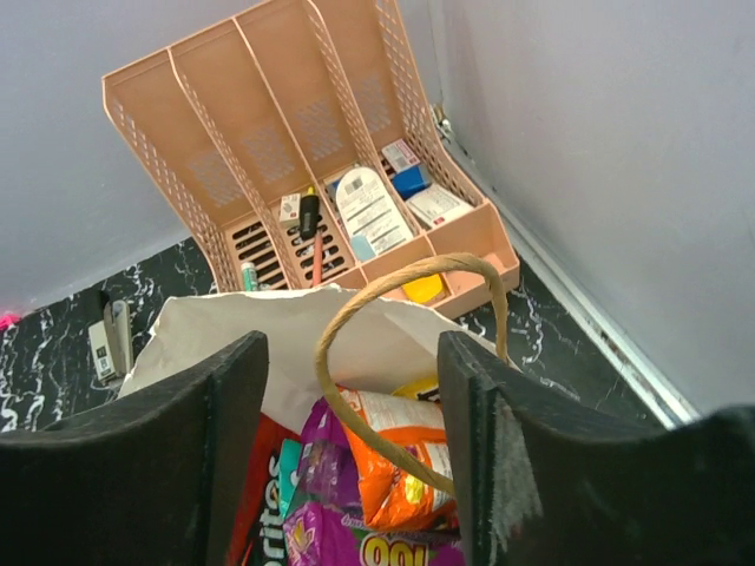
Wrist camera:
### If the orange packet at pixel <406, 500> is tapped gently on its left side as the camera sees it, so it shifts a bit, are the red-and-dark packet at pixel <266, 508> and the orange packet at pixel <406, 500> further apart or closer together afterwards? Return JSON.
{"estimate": "further apart"}

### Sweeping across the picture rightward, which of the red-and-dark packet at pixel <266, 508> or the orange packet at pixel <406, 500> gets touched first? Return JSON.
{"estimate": "the red-and-dark packet"}

